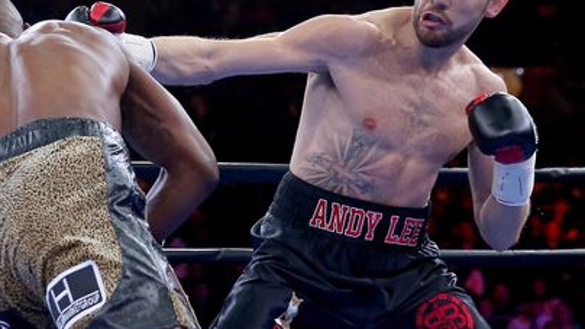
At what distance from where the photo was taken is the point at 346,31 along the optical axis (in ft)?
11.0

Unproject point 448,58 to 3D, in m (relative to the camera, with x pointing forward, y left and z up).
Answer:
(3.47, -0.37, 0.25)

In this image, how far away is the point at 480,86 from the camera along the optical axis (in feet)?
11.4

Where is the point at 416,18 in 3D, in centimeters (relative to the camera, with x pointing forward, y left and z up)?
(340, -29, 34)

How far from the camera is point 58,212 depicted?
2499 mm

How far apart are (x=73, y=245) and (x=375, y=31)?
46.6 inches

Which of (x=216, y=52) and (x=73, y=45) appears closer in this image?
(x=73, y=45)

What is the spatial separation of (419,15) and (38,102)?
3.68ft

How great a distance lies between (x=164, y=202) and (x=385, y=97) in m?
0.74

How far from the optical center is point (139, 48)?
10.4ft

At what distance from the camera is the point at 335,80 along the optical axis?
3.38 meters

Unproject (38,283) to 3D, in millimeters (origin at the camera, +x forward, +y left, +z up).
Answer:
(2490, 439, -205)

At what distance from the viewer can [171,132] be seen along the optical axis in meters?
2.80

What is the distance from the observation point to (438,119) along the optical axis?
3398 millimetres

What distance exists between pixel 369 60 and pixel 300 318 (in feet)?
2.07

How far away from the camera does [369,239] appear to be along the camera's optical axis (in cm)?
331

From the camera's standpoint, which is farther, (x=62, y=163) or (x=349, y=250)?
(x=349, y=250)

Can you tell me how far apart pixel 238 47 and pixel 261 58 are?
0.19ft

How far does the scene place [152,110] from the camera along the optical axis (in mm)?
2796

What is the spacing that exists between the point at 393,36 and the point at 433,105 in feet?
0.62
